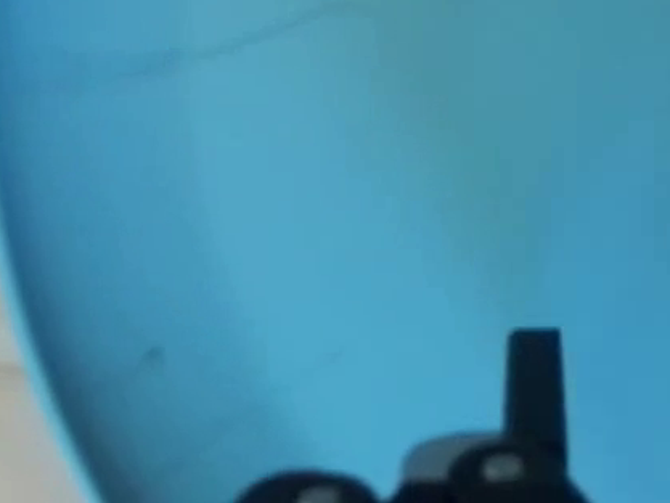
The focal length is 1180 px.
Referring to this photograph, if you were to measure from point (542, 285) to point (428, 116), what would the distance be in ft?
0.105

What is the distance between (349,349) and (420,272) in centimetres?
1.6

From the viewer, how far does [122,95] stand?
18.4 cm

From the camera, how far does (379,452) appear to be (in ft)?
0.612

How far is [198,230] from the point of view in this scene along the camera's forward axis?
186 millimetres

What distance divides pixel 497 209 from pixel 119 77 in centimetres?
6.0

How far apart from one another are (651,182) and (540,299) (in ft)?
0.083

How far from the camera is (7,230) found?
178 mm

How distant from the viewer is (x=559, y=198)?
0.182 meters

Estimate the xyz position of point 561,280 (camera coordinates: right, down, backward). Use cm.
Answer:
(3.6, 0.5, -18.2)

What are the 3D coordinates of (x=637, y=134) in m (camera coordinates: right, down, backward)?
(0.047, -0.018, -0.179)

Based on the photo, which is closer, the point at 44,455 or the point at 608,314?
the point at 608,314

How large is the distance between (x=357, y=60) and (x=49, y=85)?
1.77 inches

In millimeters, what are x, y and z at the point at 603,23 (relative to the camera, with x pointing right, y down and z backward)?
(42, -36, -179)

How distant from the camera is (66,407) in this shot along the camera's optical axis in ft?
0.587

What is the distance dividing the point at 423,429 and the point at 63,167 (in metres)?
0.067

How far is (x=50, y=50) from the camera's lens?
0.180m

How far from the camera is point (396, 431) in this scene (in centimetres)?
18.7

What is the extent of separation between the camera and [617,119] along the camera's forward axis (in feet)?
0.588
